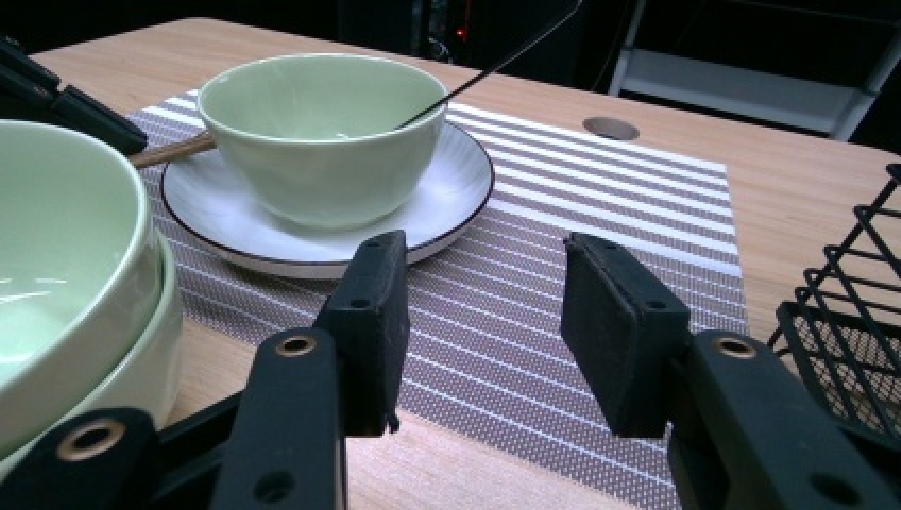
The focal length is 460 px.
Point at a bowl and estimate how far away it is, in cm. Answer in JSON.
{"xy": [304, 113], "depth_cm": 28.2}
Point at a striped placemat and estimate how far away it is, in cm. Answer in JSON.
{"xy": [496, 385], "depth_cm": 19.1}
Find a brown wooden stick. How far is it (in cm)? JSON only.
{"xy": [198, 143], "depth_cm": 26.0}
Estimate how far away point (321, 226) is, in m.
0.23
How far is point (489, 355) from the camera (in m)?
0.20
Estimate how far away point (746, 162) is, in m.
0.37
